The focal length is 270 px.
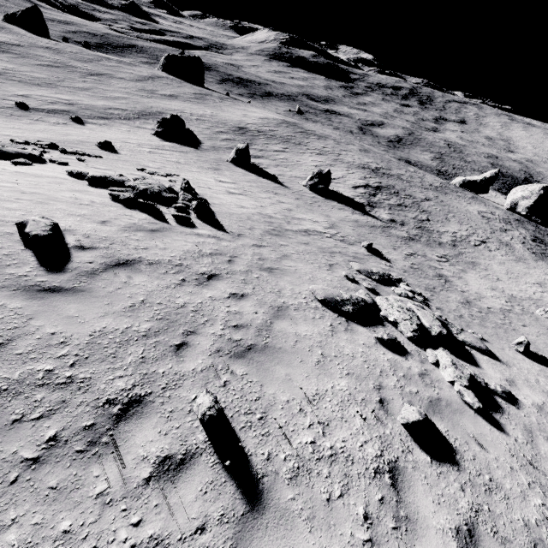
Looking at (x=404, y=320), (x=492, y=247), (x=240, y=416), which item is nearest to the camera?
(x=240, y=416)

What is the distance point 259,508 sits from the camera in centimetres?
341

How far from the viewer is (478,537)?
3.82 meters

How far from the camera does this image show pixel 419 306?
33.1ft

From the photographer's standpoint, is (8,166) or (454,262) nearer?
(8,166)

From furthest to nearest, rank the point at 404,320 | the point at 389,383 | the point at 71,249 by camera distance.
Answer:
the point at 404,320 > the point at 71,249 > the point at 389,383

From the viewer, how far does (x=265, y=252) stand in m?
10.8

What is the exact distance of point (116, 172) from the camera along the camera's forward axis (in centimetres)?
1573

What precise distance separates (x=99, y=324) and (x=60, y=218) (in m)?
4.94

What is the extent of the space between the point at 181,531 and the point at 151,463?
0.83m

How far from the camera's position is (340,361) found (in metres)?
6.20

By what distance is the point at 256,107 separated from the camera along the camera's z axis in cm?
6712

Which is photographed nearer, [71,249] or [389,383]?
[389,383]

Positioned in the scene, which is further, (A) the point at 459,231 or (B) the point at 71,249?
(A) the point at 459,231

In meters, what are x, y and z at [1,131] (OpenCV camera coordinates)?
(-21.73, -11.36, 21.83)

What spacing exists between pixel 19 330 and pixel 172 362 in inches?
95.6

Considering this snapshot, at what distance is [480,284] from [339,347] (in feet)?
54.8

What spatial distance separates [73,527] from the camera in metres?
2.81

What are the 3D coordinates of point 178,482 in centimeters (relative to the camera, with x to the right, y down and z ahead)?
(-118, 259, 340)

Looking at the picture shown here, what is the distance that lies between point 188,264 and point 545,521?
28.8 feet

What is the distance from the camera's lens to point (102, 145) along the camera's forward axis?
22531 mm

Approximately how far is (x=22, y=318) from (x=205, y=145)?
33.4 meters

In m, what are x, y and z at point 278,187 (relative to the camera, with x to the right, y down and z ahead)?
(0.43, -8.01, 25.27)
